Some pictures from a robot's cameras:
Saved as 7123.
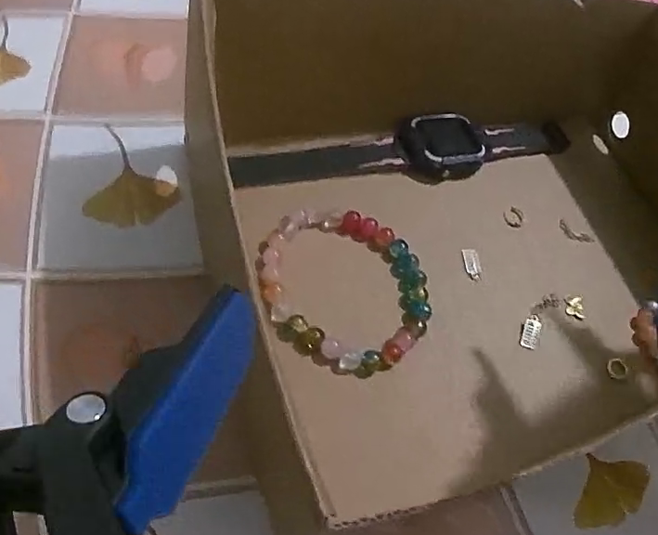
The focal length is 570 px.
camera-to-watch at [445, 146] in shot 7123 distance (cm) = 32
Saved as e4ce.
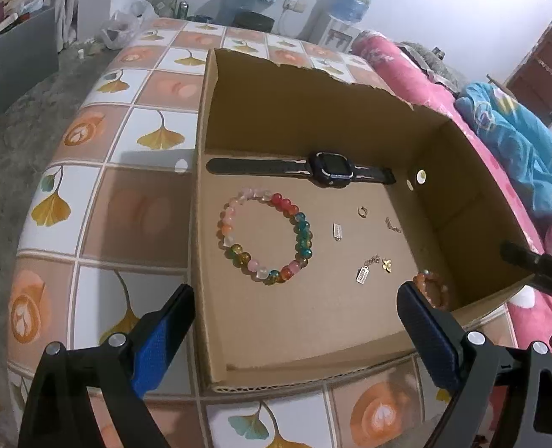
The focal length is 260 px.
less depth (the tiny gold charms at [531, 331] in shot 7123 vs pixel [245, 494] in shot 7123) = pixel [245, 494] in shot 7123
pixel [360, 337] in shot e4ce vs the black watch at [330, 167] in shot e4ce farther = black watch at [330, 167] in shot e4ce
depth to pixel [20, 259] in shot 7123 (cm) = 25
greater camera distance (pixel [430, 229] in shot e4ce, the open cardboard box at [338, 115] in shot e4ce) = pixel [430, 229] in shot e4ce
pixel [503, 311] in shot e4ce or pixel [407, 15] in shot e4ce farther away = pixel [407, 15] in shot e4ce
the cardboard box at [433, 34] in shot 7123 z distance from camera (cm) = 28
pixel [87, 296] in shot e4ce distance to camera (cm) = 15
